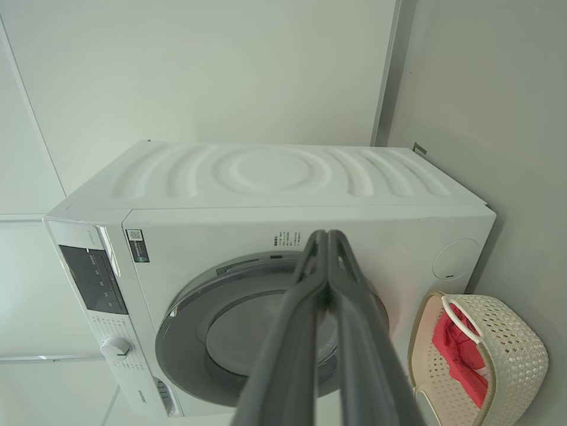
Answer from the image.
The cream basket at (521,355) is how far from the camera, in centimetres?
~37.9 centimetres
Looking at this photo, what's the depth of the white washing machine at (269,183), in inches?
~24.5 inches
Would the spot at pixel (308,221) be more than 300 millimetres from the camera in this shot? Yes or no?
yes
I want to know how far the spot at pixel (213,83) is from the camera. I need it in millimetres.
~904 millimetres
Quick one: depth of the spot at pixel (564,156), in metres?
~0.392 metres
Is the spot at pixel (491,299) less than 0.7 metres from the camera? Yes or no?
yes
